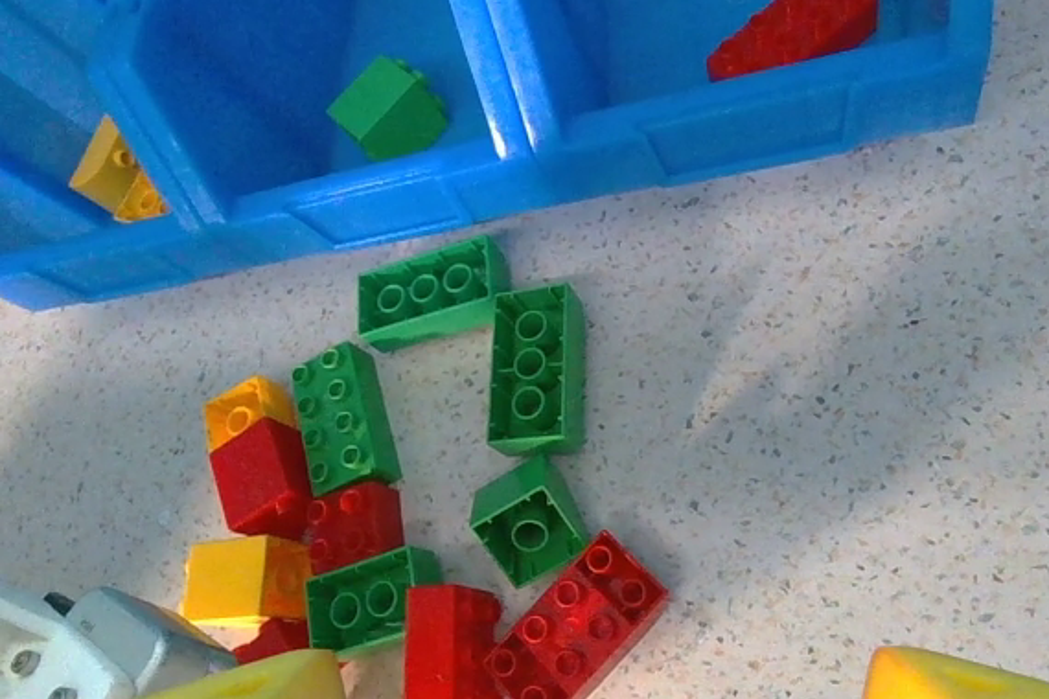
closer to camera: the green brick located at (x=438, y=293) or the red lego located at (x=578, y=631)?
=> Closer: the red lego
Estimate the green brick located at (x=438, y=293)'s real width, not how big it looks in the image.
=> It's about 3.7 centimetres across.
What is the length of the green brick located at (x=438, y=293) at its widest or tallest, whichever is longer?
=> 6.7 centimetres.
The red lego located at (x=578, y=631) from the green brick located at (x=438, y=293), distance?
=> Approximately 15.2 centimetres.
